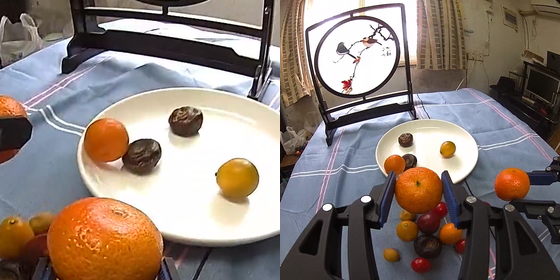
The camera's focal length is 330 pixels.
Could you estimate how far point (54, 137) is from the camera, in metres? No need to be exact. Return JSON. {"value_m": 0.41}
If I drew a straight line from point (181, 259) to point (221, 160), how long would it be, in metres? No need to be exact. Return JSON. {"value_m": 0.14}
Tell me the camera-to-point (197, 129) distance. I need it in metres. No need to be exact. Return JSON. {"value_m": 0.40}
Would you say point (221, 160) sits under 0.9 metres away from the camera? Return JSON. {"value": true}
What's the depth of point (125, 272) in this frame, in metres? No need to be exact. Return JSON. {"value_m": 0.10}
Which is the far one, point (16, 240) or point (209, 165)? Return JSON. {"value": "point (209, 165)"}
